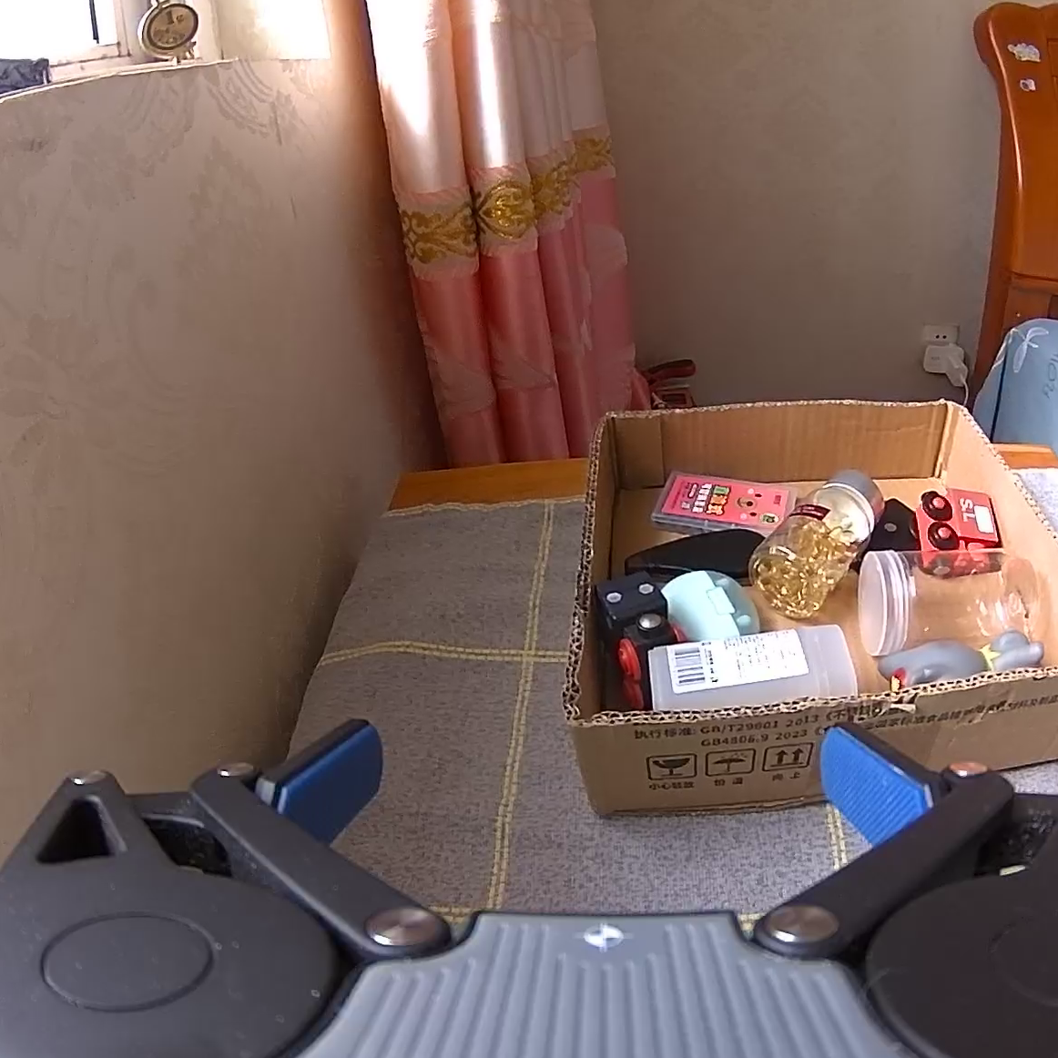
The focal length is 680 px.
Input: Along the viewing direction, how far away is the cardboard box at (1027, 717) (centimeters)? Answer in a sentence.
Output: Looking through the camera, the cardboard box at (1027, 717) is about 24.9 cm away.
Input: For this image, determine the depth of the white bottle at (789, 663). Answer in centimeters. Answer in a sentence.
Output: The camera sees the white bottle at (789, 663) at a depth of 26.1 cm.
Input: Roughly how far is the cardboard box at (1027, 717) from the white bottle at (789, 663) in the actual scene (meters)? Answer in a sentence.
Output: A straight line from the cardboard box at (1027, 717) to the white bottle at (789, 663) would be 0.115 m long.
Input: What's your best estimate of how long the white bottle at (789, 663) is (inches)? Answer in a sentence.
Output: The object referred to as the white bottle at (789, 663) is roughly 3.2 in long.
